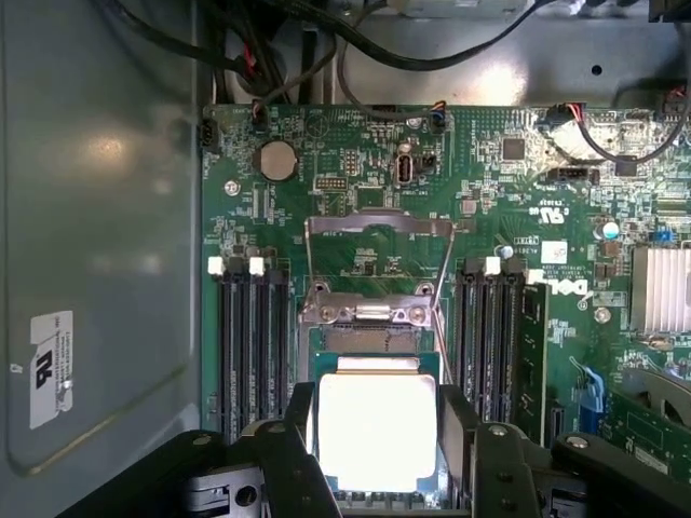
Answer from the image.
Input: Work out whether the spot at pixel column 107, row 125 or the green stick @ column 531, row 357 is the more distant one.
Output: the green stick @ column 531, row 357
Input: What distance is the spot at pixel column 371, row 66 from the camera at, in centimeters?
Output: ~23.3 cm
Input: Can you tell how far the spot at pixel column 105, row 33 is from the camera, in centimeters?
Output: ~13.9 cm
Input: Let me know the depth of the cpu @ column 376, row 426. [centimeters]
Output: ~13.5 cm
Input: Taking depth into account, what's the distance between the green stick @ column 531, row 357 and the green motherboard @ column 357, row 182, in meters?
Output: ~0.122 m
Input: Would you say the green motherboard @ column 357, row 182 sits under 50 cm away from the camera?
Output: yes
